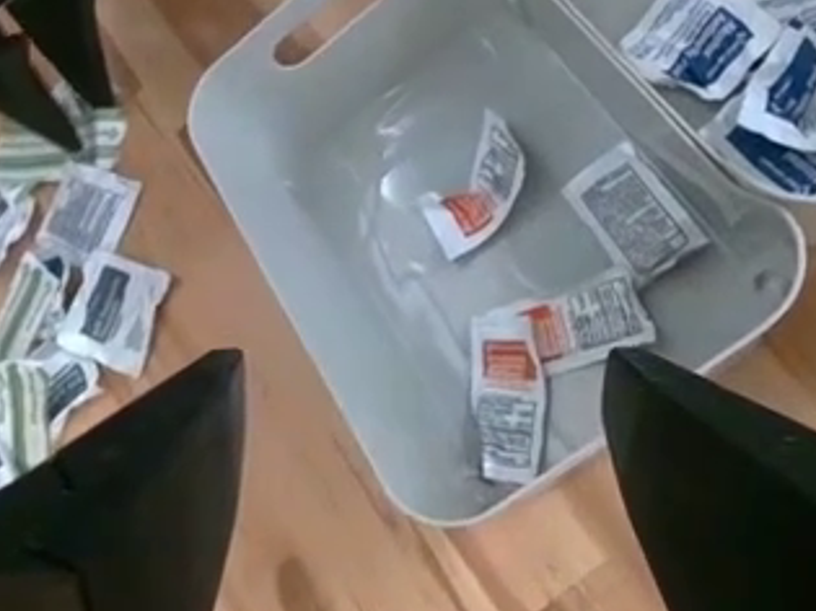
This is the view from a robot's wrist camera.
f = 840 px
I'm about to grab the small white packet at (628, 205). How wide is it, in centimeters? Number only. 3.2
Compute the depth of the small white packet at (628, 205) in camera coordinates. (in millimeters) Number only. 314
